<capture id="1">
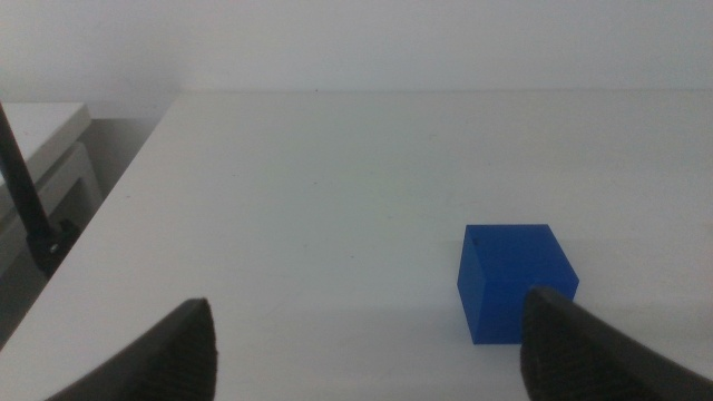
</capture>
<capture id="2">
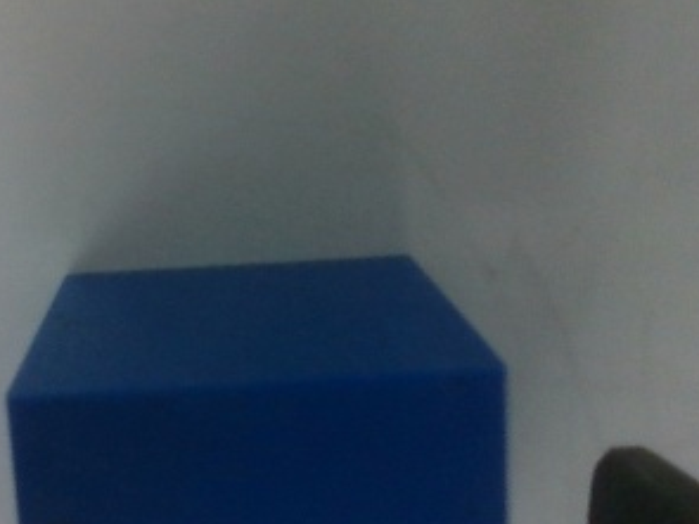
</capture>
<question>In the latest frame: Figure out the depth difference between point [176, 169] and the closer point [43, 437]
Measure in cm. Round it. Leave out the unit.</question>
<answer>5</answer>
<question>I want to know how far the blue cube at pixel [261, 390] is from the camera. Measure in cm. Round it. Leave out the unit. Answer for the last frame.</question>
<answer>10</answer>
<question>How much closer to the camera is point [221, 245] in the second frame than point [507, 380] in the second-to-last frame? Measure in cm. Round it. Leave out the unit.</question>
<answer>12</answer>
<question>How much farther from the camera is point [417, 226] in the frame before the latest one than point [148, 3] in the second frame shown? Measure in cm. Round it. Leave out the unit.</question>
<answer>25</answer>
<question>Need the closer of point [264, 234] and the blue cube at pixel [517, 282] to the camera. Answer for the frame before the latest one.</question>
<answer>blue cube at pixel [517, 282]</answer>
